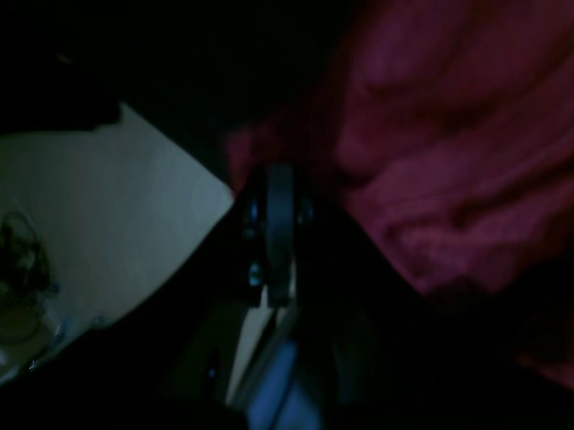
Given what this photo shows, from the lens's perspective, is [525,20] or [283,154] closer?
[525,20]

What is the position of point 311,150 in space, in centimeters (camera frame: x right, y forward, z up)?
(1.0, 14.0, 2.7)

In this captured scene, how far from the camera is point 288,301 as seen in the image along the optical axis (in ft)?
0.320

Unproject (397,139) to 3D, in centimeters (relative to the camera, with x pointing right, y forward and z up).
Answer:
(4.3, 12.7, 2.9)

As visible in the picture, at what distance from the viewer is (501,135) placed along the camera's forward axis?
0.373ft

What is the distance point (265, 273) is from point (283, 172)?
0.097 ft

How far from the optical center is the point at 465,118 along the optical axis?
0.116m

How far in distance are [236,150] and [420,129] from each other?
8.0 centimetres

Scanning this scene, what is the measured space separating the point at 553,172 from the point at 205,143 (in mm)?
140

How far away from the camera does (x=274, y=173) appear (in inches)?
3.76

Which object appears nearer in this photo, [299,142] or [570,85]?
[570,85]

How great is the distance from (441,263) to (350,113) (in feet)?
0.232

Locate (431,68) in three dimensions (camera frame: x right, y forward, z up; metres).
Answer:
(0.050, 0.114, 0.051)

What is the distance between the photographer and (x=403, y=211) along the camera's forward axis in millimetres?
132

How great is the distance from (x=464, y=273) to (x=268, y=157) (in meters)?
0.095

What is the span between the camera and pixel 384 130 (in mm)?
127

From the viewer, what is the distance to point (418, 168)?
0.126 metres

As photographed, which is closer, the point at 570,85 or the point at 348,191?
the point at 570,85

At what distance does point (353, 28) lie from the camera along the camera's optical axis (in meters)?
0.117

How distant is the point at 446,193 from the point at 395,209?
0.020 m

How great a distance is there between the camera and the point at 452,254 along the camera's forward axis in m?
0.130
